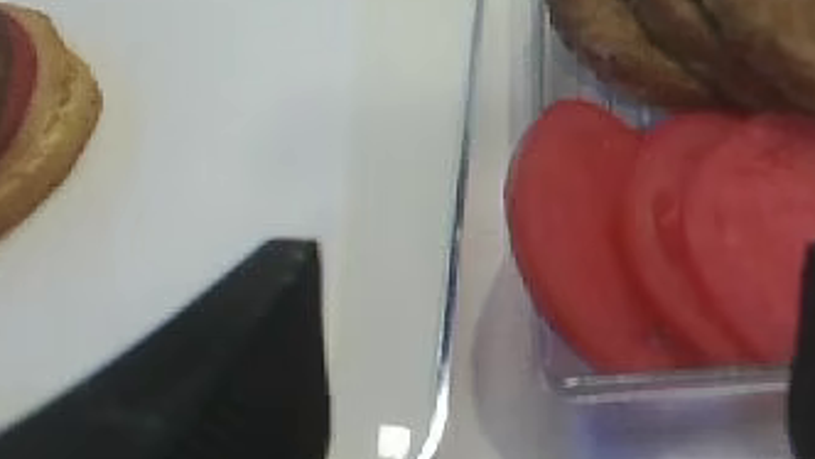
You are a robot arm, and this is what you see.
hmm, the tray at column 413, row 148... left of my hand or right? Left
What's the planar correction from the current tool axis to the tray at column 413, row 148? Left: 47 mm and down: 96 mm
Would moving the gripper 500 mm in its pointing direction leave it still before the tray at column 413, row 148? No
